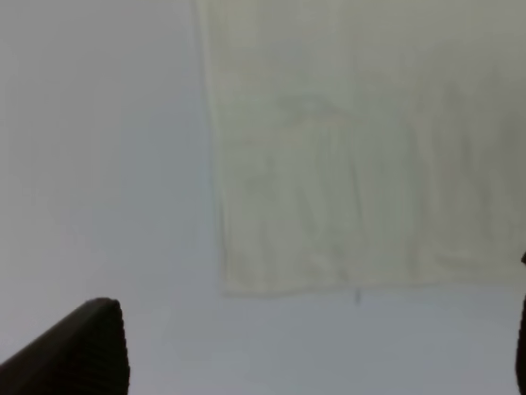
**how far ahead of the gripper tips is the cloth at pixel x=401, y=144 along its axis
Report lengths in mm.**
About 263 millimeters.

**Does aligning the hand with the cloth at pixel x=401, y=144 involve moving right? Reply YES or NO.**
YES.

